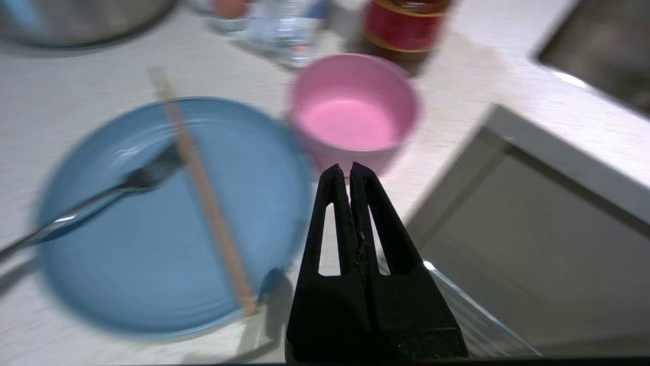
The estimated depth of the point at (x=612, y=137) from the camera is 35.8 centimetres.
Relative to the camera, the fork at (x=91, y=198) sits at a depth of 25.8 centimetres.
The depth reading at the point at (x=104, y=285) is 22.8 centimetres.
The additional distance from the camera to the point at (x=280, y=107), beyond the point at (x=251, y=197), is 6.1 centimetres.
